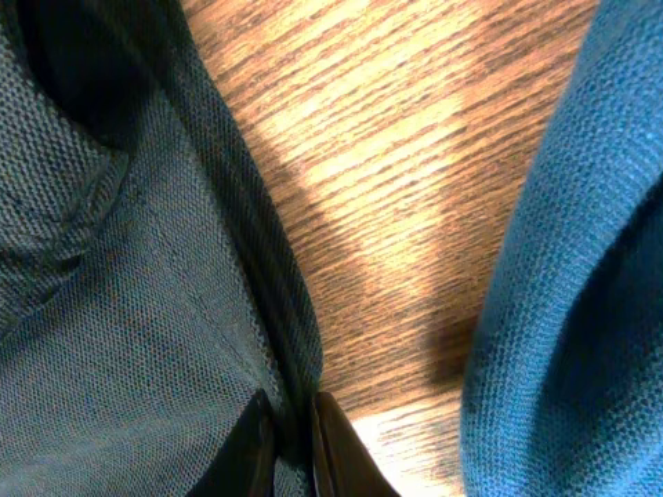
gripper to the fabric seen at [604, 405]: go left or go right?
right
